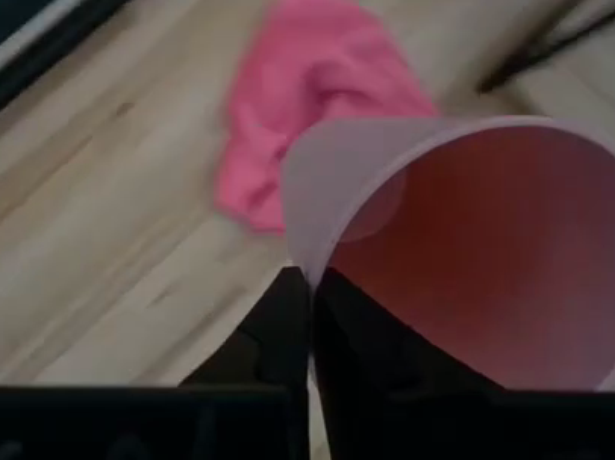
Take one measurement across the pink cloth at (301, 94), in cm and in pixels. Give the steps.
Real size: about 18.3 cm
Opposite edges: (223, 154), (385, 32)
Size in the image = sqrt((385 - 223)^2 + (154 - 32)^2) = 203 px
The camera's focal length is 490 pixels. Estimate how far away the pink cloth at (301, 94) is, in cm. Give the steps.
Distance = focal length * real size / size in the image = 490 * 18.3 / 203 = 44.2 cm
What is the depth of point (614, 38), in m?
0.429
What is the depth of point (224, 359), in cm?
6.5
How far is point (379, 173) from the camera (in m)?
0.097
